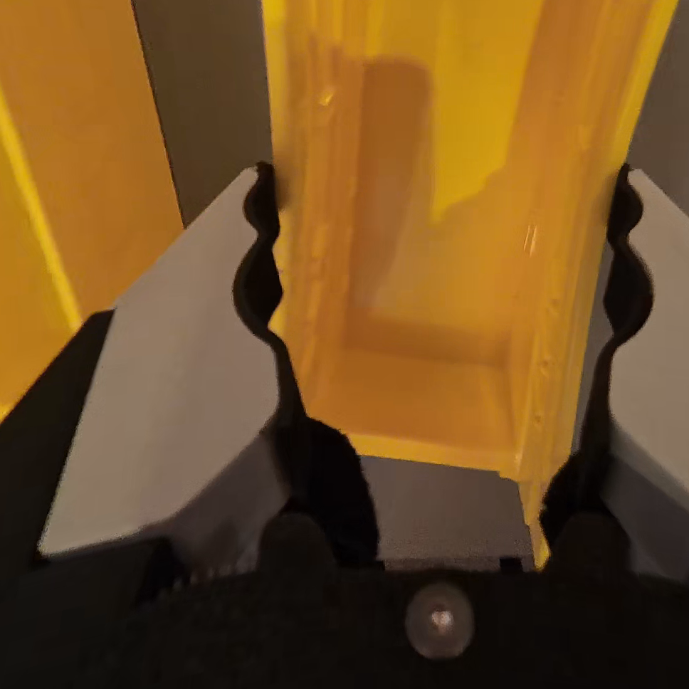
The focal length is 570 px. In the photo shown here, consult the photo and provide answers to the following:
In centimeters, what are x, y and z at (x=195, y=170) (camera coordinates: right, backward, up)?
(-6.6, -26.7, 8.1)

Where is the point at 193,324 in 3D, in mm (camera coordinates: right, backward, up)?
(-21, -92, 4)

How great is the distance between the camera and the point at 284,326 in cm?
17.5

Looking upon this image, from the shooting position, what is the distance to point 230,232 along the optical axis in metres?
0.11

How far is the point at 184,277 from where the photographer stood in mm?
100

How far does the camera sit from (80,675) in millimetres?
58

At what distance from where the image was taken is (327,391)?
246 mm

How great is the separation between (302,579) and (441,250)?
0.19 meters

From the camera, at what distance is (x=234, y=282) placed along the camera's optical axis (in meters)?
0.10

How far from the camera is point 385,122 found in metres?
0.21

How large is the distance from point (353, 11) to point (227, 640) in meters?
0.17

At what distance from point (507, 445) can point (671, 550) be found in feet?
0.52

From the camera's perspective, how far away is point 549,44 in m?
0.18

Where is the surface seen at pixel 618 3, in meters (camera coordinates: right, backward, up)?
(0.068, -0.120, 0.085)

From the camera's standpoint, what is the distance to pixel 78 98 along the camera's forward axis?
0.18 metres
